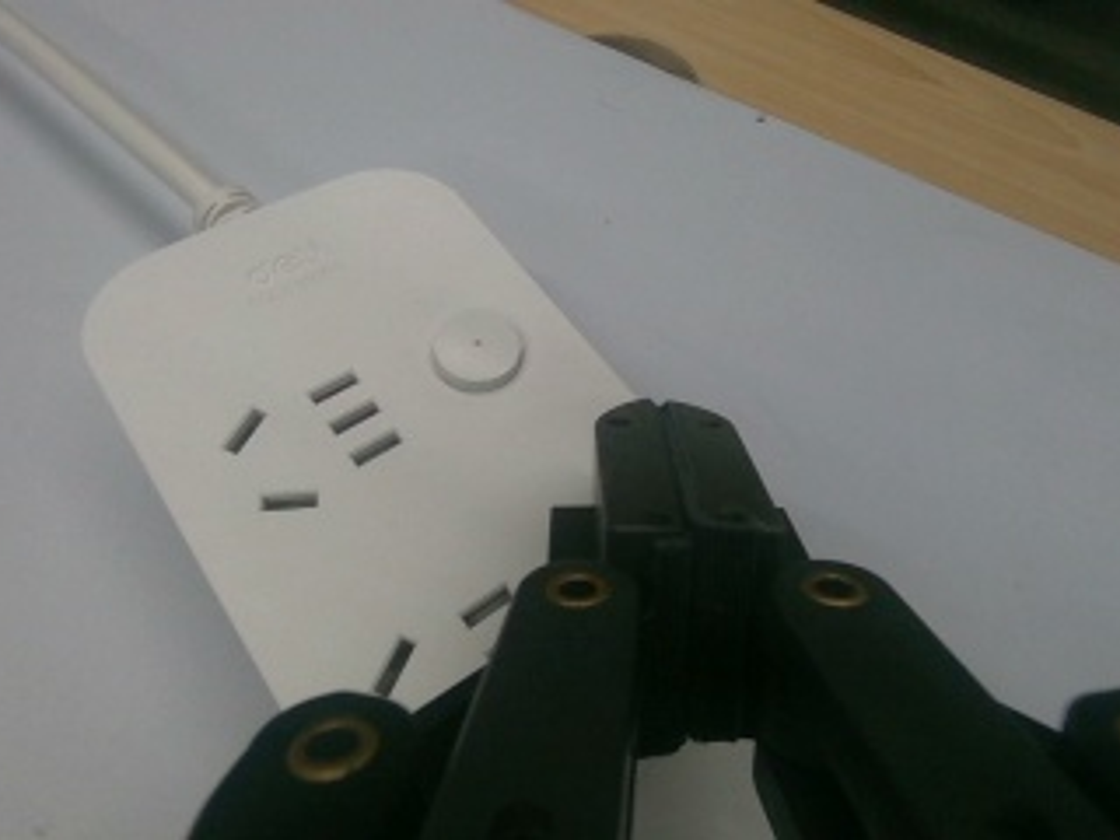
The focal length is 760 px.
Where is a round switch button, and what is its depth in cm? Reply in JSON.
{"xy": [477, 351], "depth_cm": 12.1}
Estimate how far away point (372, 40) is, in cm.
20.3
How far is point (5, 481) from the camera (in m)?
0.134
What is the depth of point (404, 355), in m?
0.121
